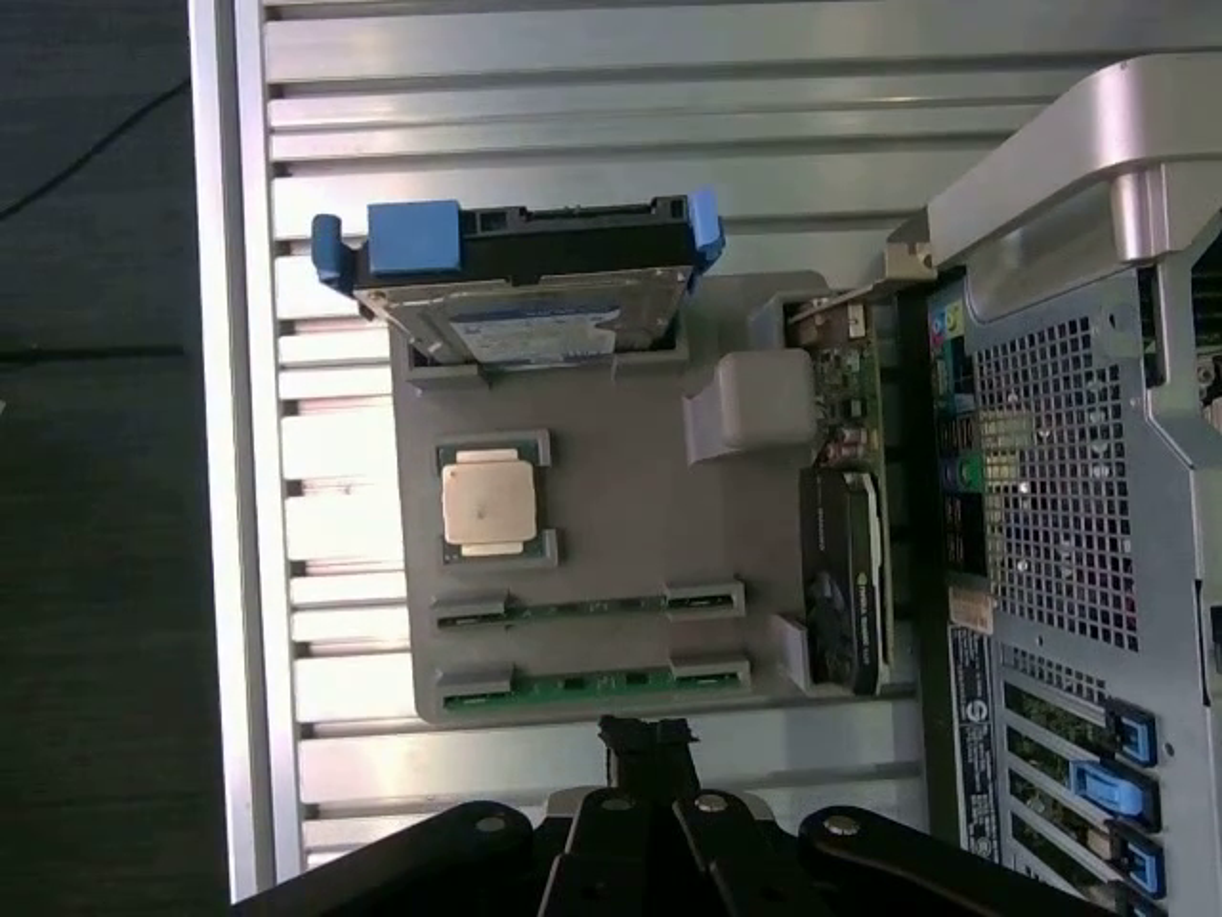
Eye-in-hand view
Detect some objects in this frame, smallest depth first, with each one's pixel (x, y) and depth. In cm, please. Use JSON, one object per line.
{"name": "silver computer case", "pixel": [1089, 247], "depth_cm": 24.5}
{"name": "green RAM stick", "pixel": [587, 686], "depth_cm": 34.9}

